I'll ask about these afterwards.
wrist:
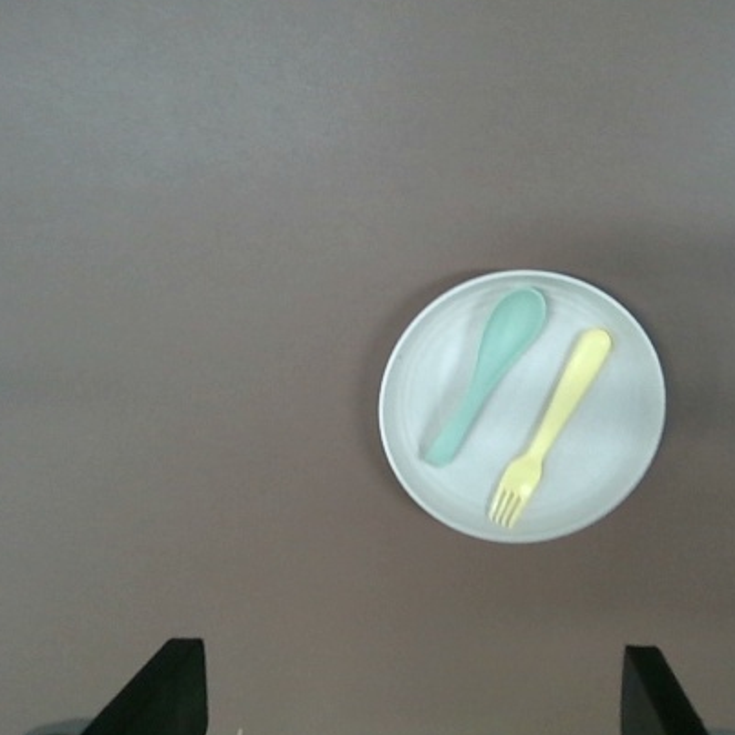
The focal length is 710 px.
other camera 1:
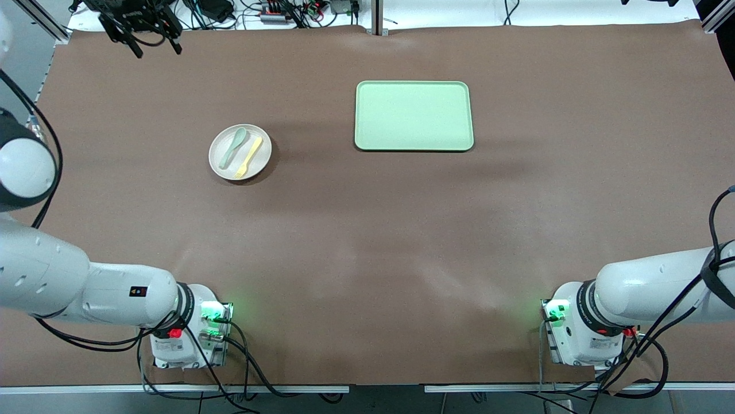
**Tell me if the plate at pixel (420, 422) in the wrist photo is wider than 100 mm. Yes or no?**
Yes

